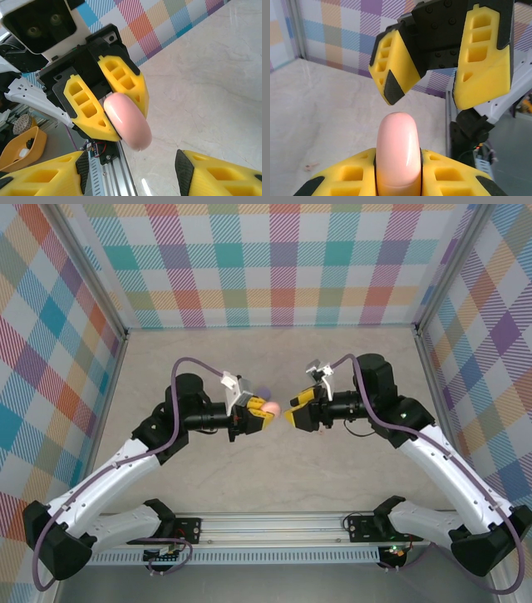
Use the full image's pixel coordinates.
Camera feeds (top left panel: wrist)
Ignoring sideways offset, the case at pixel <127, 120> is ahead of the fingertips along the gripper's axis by 2.2 centimetres.
